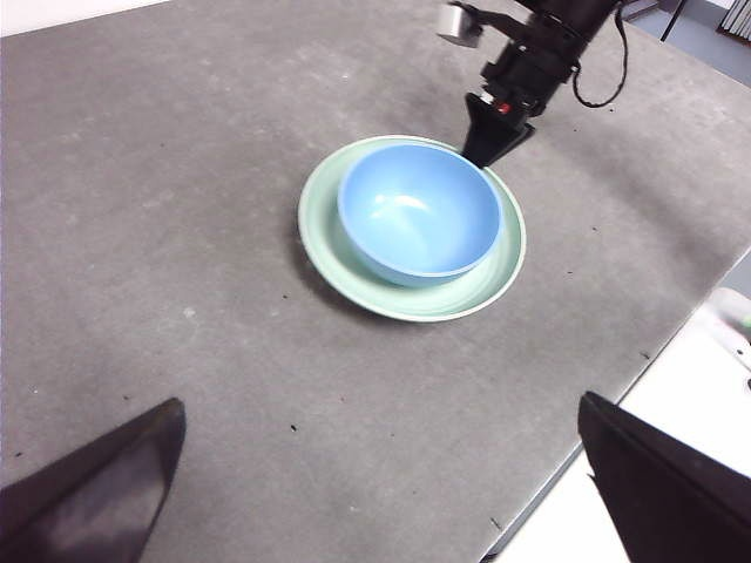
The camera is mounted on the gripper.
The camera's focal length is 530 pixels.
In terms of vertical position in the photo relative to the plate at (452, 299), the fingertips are further down.
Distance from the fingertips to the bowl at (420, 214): 42 cm.
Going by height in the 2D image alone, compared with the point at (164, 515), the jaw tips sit higher.
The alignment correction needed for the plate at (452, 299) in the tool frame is 6 cm to the right and 11 cm down.
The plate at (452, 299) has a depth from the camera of 48 cm.
